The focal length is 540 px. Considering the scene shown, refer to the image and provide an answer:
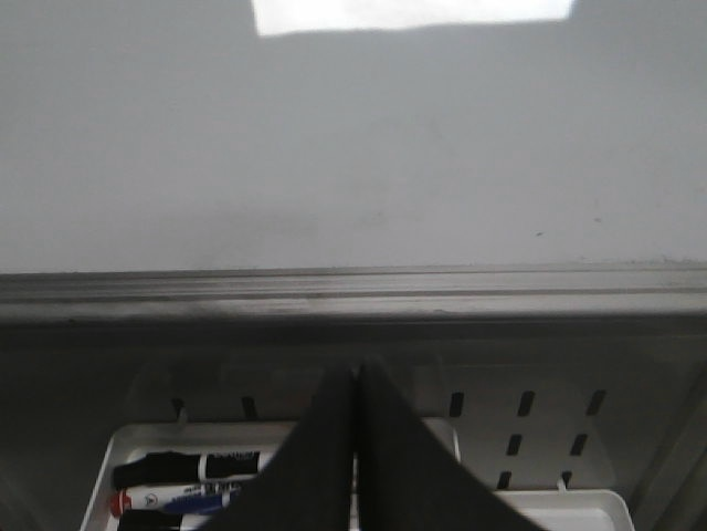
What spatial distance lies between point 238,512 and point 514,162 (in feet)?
0.542

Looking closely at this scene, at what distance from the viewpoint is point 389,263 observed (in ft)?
0.644

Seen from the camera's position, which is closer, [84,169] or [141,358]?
[84,169]

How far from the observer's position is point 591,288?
19.0 centimetres

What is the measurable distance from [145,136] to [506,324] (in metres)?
0.150

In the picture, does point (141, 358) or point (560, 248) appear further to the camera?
point (141, 358)

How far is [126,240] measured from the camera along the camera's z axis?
0.201 metres

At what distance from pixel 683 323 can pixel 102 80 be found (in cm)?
23.1

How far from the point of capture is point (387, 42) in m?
0.205

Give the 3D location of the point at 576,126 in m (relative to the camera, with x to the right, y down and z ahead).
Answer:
(0.080, -0.047, 0.199)

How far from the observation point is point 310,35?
20.6cm

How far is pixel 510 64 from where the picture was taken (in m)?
0.203

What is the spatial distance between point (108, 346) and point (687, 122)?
23.0 cm

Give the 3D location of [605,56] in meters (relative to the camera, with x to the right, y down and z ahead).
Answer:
(0.092, -0.073, 0.202)

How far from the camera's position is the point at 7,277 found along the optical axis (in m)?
0.202

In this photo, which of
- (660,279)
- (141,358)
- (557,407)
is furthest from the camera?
(557,407)

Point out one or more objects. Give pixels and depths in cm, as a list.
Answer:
- marker tray (133, 453): 31.8 cm

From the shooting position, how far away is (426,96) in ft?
0.664
